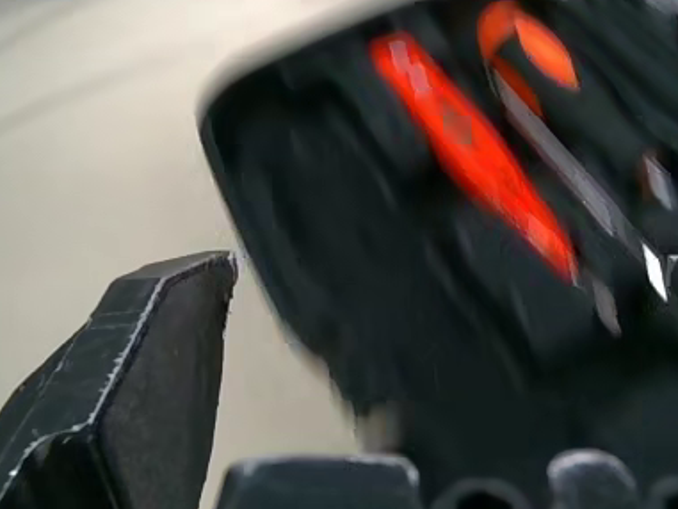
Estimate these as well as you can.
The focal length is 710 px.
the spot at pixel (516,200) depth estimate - 206 mm
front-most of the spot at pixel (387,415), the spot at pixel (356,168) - The spot at pixel (387,415)
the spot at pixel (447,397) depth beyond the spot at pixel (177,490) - 103 mm
